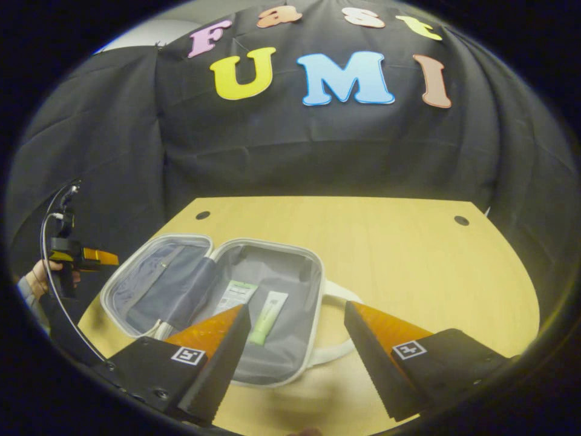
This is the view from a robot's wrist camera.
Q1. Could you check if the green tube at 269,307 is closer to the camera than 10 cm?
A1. no

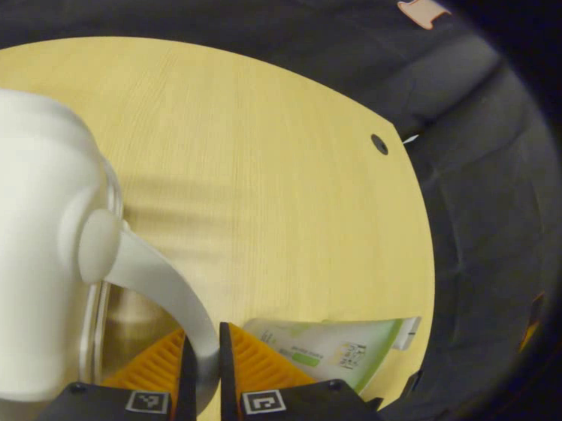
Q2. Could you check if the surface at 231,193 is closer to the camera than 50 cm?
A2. yes

